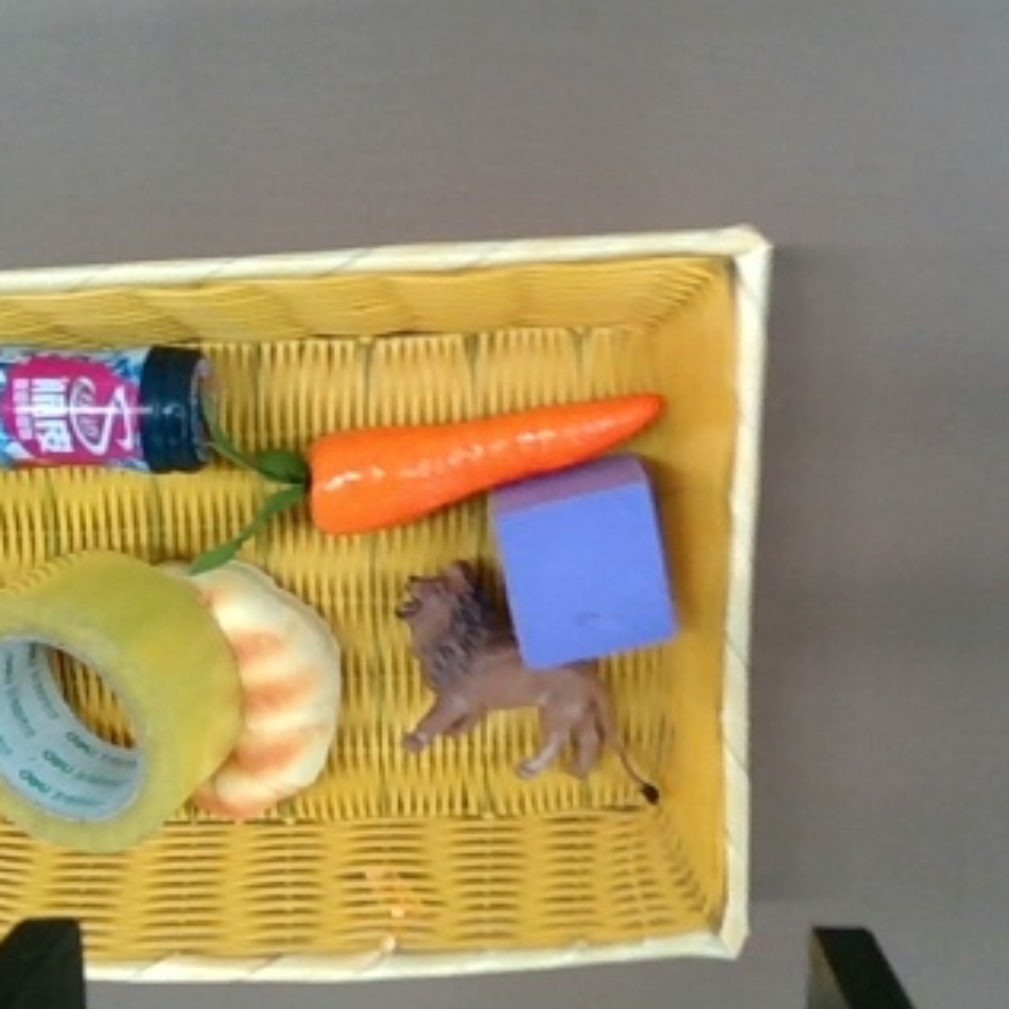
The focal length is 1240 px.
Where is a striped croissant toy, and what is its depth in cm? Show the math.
Position in the image: (275, 682)
Endpoints: (268, 577), (271, 806)
Size in the image = √((271 - 268)² + (806 - 577)²) = 229 px
Physical size ≈ 9.7 cm
Distance = focal length · physical size / size in the image = 1240 · 9.7 / 229 = 52.5 cm
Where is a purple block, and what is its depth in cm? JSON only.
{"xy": [584, 558], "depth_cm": 45.4}
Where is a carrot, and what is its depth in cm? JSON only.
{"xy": [469, 463], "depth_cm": 47.4}
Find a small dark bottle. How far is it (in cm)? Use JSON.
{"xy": [93, 409], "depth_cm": 45.1}
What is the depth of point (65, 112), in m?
0.465
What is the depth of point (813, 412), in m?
0.498
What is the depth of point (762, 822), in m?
0.550
